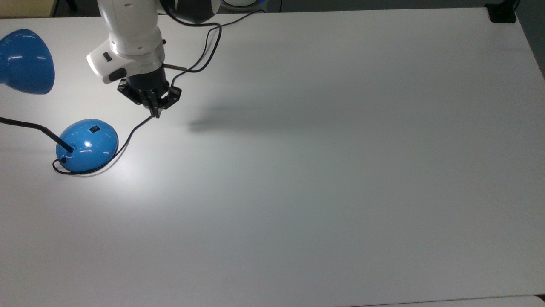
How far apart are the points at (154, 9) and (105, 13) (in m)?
0.073
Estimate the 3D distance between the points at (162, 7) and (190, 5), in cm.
5.5
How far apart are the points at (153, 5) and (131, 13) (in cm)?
4.4
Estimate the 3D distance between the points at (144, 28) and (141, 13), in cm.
2.9
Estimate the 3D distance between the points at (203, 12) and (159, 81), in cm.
16.8
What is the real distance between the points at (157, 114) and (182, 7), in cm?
28.6
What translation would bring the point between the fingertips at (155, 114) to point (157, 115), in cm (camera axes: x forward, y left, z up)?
-0.9, -0.8, -0.4
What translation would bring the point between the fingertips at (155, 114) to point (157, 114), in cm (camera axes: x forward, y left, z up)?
-1.1, -0.8, -0.2
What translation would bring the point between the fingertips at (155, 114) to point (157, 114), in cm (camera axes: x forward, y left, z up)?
-1.1, -0.8, -0.3
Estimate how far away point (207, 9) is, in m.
0.648
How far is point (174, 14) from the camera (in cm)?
66.9
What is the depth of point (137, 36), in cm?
61.1
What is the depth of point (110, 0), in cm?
55.5
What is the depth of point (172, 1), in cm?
63.7
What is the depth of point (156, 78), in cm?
72.1
